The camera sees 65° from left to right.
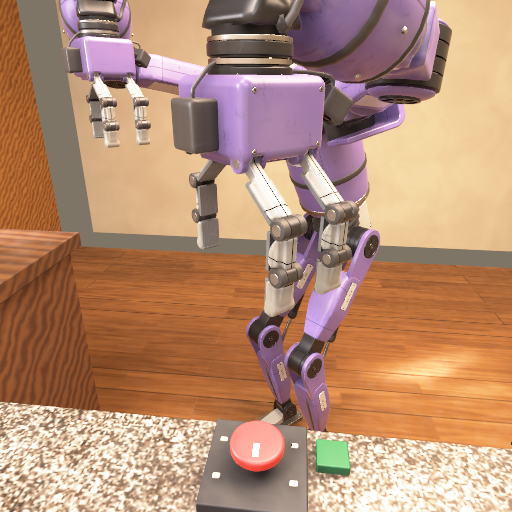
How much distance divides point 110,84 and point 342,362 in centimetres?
160.9

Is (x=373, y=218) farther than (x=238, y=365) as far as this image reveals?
Yes

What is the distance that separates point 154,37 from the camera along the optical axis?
3.02 meters

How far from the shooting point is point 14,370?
36.09 inches

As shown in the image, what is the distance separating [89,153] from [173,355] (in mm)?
2210

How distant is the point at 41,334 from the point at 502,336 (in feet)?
7.46

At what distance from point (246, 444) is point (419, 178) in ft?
10.52

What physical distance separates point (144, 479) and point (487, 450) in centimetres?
37.7

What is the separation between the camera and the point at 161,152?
335.5 cm

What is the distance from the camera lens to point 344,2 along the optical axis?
0.972 feet

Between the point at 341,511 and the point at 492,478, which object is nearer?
the point at 341,511

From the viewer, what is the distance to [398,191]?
326.5 centimetres

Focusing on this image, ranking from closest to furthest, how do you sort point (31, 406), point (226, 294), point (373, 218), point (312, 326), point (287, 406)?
point (31, 406) → point (312, 326) → point (287, 406) → point (226, 294) → point (373, 218)

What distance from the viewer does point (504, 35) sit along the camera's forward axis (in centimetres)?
276.7

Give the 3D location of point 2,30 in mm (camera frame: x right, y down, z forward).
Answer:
(-1499, -1334, 2356)

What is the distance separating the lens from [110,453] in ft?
1.45

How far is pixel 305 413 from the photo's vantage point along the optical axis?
1.39m

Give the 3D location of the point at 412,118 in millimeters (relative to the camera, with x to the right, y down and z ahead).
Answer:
(1194, -1049, 3039)

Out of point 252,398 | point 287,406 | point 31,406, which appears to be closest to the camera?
point 31,406

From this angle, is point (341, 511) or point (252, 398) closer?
point (341, 511)

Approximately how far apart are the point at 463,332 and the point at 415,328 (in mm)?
260

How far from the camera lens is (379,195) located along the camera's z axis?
3295mm

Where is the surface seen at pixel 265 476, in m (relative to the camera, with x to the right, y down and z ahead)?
(0.010, 0.223, 0.403)
